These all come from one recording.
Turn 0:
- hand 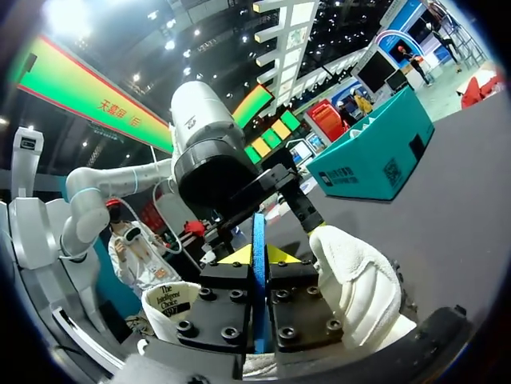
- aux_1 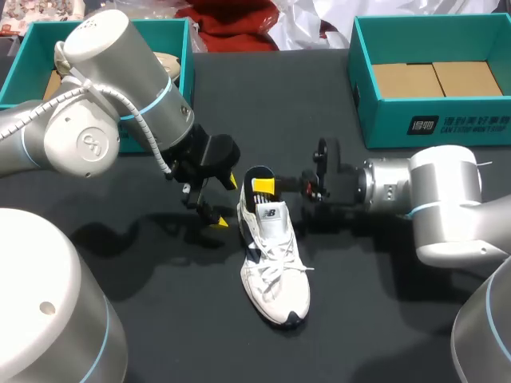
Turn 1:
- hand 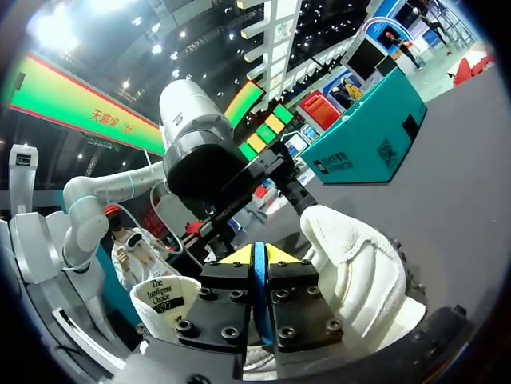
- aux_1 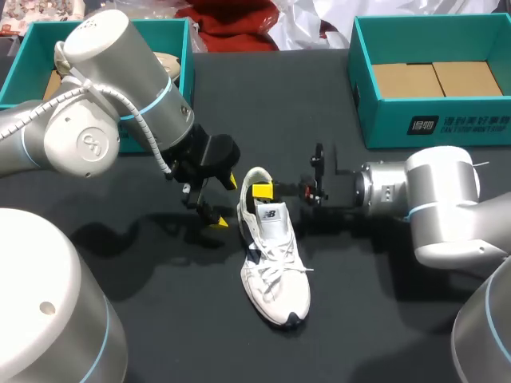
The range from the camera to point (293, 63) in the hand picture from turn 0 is 6.3 m.
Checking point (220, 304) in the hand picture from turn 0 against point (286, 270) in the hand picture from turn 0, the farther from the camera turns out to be point (286, 270) in the hand picture from turn 0.
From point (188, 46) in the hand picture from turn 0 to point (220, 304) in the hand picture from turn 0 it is 6.2 m.
